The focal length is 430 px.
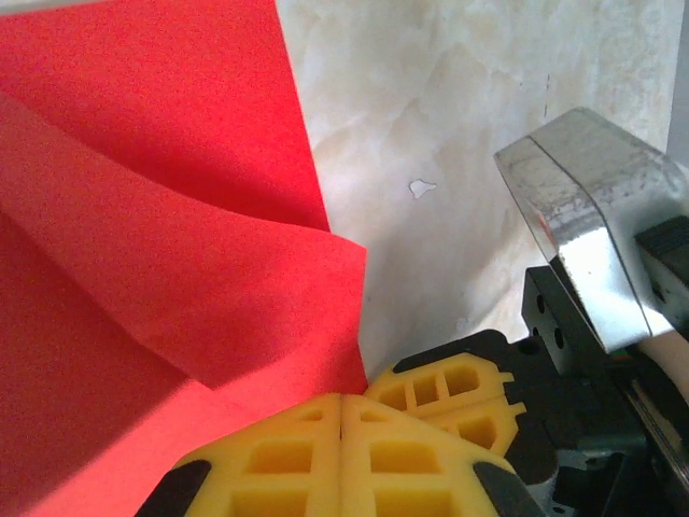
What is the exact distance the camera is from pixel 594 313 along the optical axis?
3.24 inches

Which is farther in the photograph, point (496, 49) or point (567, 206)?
point (496, 49)

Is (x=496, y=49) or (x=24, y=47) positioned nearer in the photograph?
(x=24, y=47)

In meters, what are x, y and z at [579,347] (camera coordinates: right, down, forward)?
(0.070, 0.025, 0.121)

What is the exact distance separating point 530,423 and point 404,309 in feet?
0.204

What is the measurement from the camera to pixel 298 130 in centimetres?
11.0

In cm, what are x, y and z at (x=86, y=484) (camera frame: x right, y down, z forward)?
(-5.3, 4.7, 8.9)

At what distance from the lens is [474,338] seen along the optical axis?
139 millimetres

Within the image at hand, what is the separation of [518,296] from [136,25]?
22.0cm

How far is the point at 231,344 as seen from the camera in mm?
104

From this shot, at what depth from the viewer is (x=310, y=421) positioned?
78mm

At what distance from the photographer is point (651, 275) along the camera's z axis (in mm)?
71

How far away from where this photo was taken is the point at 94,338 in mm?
85

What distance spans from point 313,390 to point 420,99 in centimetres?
10.3

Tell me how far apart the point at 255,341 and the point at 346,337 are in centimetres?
3.4

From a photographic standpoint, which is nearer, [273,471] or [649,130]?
[273,471]

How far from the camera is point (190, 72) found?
88mm

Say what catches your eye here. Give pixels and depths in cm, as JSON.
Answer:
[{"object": "red paper", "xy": [160, 280], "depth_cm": 9.0}, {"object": "tabletop", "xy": [452, 119], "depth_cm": 16.2}, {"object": "metal block", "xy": [592, 215], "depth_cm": 7.1}]
